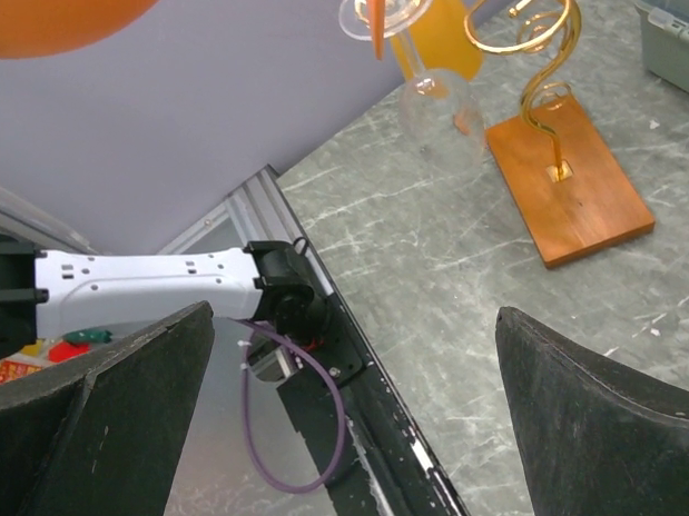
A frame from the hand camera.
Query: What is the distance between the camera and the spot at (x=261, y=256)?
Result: ~52.7 cm
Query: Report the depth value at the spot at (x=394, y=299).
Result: ~60.6 cm
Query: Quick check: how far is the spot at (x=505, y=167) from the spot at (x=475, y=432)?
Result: ~31.9 cm
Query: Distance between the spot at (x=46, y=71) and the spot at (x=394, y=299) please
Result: ~50.1 cm
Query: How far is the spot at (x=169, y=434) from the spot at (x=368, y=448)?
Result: ~45.2 cm
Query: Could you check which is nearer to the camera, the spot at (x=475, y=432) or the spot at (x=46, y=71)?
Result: the spot at (x=475, y=432)
